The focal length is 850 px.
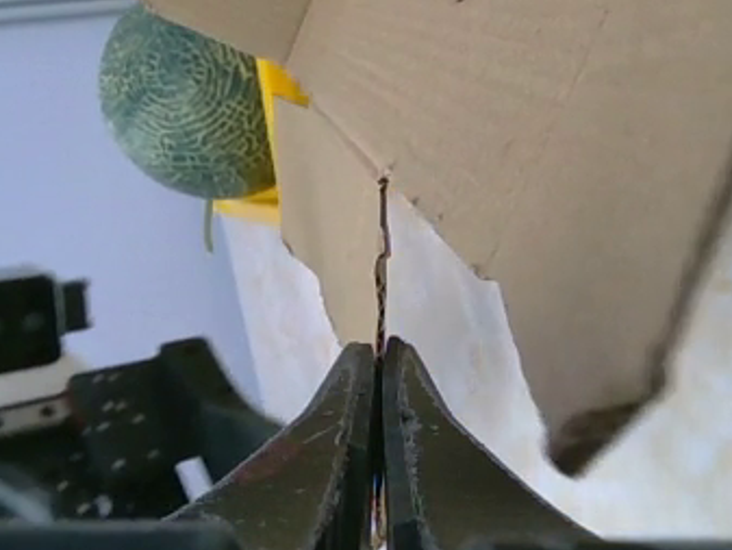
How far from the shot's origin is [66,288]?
0.376 m

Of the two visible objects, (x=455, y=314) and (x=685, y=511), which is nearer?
(x=685, y=511)

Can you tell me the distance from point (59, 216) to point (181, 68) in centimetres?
60.3

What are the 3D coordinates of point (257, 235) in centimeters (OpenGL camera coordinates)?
(-9.9, 3.6, -78.6)

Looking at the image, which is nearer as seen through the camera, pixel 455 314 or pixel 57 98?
pixel 455 314

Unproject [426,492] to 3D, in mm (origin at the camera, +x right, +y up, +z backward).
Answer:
(6, -21, -84)

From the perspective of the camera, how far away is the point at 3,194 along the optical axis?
3.068 ft

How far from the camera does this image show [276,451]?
3.78 inches

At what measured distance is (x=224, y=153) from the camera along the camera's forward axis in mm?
414

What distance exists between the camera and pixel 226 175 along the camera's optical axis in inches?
16.79

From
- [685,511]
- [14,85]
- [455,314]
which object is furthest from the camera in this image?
[14,85]

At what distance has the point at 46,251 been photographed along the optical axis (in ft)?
3.076

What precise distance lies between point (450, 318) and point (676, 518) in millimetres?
155

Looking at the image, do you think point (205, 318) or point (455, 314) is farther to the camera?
point (205, 318)

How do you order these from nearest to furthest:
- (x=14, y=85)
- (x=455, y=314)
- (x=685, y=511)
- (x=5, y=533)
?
(x=5, y=533) → (x=685, y=511) → (x=455, y=314) → (x=14, y=85)

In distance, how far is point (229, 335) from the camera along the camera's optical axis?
0.970 meters

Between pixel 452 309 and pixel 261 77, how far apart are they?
0.132m

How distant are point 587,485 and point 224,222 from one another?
0.712 m

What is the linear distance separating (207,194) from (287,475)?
37.1 cm

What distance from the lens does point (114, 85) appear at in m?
0.418

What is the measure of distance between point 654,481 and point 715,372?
5.2cm

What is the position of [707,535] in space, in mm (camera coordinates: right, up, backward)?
(96, -74, -238)

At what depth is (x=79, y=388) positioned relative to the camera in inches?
13.82
